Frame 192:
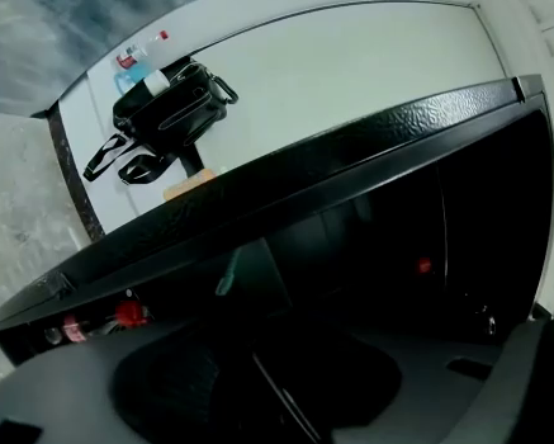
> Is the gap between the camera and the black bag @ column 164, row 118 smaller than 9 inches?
No
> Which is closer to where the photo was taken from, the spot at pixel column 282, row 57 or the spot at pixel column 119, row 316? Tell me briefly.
The closer one is the spot at pixel column 119, row 316.
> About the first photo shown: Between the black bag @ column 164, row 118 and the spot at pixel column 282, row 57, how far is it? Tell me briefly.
Estimated: 21.4 inches.
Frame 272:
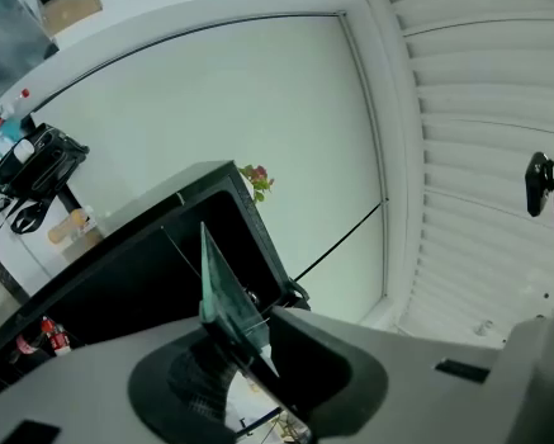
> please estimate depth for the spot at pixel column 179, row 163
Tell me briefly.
32.3 inches.
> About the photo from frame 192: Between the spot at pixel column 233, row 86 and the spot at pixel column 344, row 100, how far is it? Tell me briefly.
It's about 17.4 inches.
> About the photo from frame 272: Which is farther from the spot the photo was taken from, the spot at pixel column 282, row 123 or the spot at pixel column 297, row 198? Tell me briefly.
The spot at pixel column 297, row 198 is further.
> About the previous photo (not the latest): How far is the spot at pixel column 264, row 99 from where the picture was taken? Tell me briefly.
It's roughly 26.1 inches from the lens.
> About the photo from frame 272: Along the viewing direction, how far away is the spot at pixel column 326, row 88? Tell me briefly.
Roughly 46.4 inches from the viewpoint.
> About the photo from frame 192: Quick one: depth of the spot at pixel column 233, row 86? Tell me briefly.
I'd say 25.4 inches.
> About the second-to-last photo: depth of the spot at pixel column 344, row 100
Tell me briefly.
About 26.8 inches.
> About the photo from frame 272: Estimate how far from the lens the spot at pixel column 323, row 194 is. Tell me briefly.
Estimated at 55.7 inches.
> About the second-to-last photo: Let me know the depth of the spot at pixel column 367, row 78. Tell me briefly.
26.2 inches from the camera.
